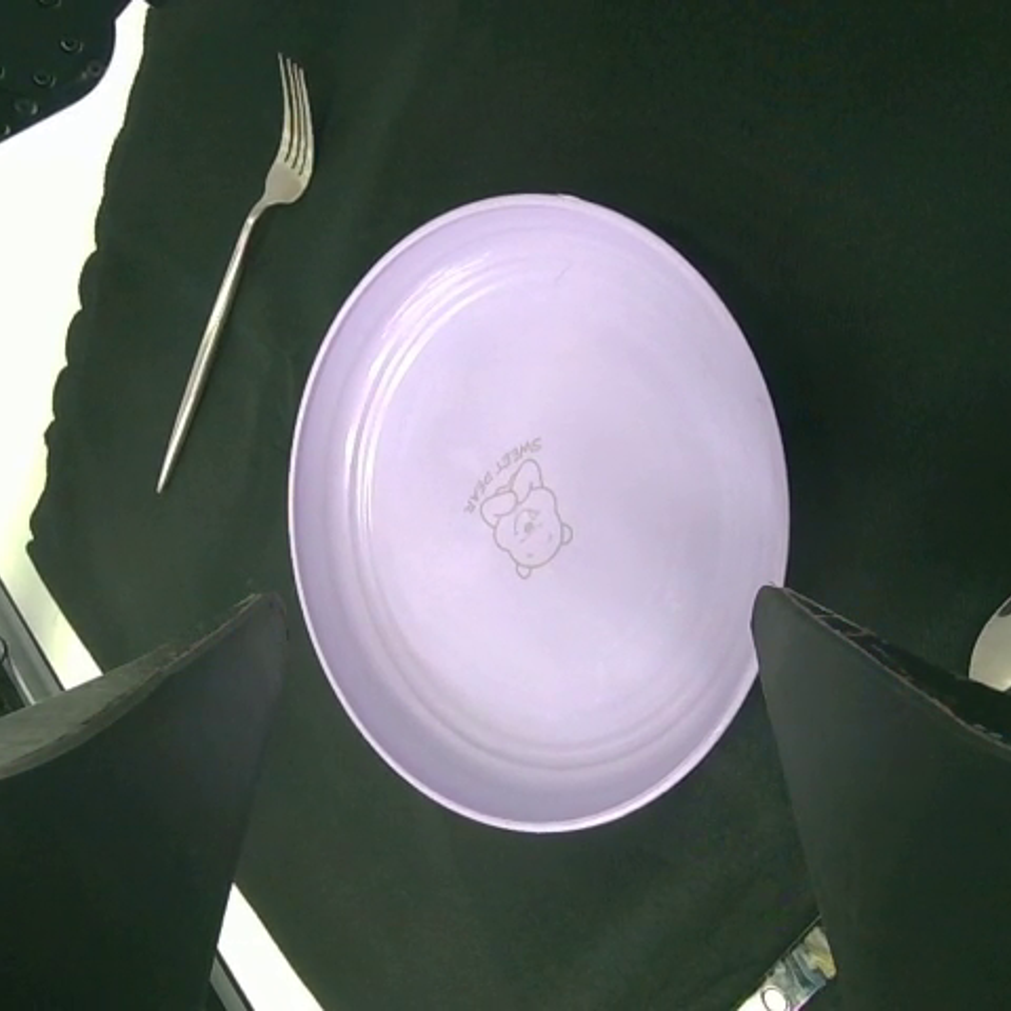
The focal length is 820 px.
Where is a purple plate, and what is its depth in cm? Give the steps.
Location: (538, 496)
Edge pixels: (539, 196), (539, 830)
Apparent span = 830 - 196 = 634 px
Physical span: about 19.2 cm
Distance = focal length * physical span / apparent span = 820 * 19.2 / 634 = 24.8 cm
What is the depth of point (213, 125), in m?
0.39
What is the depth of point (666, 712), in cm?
24.2
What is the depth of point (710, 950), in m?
0.24
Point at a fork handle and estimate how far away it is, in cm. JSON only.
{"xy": [207, 352], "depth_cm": 39.8}
